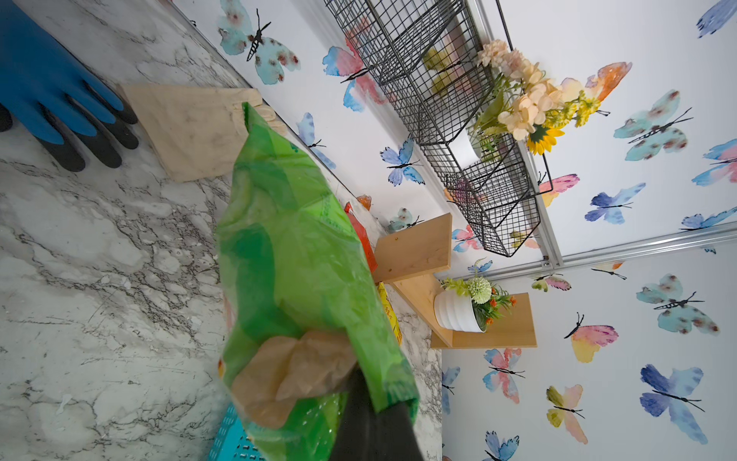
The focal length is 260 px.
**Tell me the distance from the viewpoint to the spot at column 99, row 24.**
0.34 metres

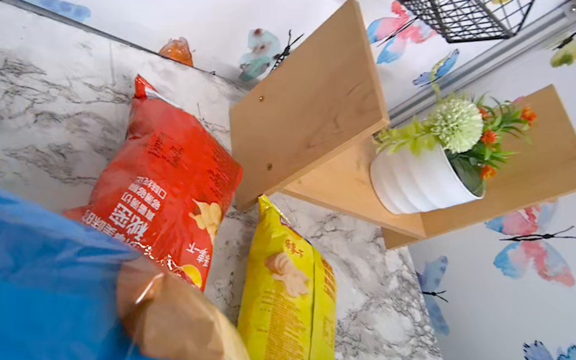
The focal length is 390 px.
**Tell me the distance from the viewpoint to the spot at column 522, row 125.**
0.60 metres

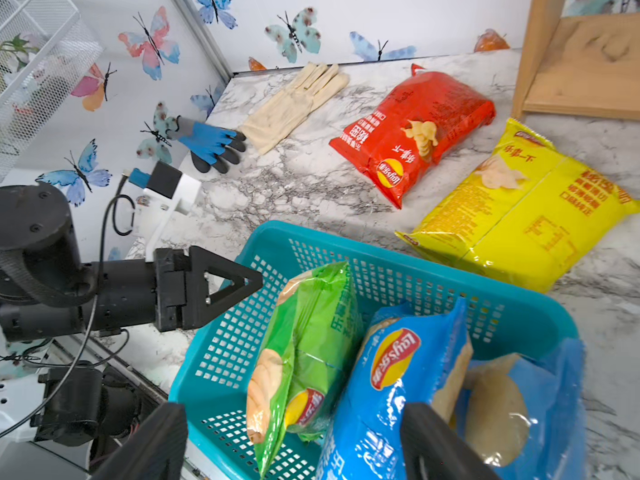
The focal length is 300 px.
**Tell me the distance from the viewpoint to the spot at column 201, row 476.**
0.39 metres

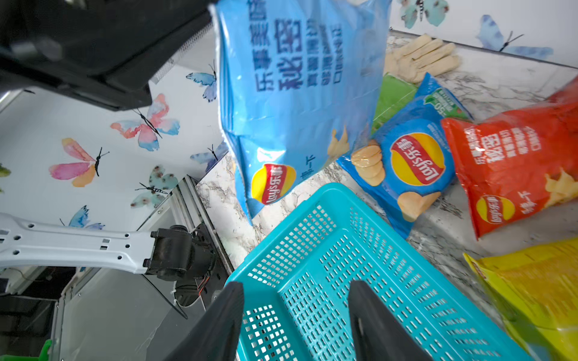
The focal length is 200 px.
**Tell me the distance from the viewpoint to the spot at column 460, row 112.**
0.32 metres

